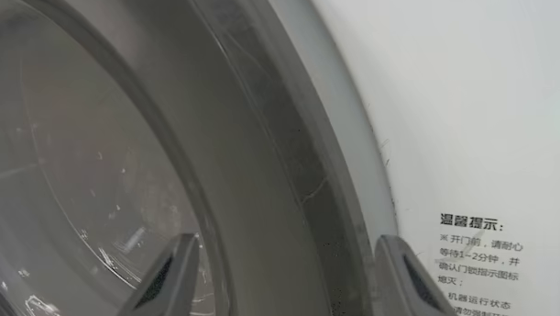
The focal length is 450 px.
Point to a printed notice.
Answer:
(479, 267)

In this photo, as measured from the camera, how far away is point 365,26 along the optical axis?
0.477 feet

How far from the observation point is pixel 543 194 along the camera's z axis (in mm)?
137

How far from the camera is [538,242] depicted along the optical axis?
0.460 feet

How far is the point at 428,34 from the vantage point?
0.453ft

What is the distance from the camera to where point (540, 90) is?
12.9 cm

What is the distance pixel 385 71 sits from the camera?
14.3 cm

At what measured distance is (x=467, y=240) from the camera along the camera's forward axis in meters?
0.146

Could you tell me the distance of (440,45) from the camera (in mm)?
137
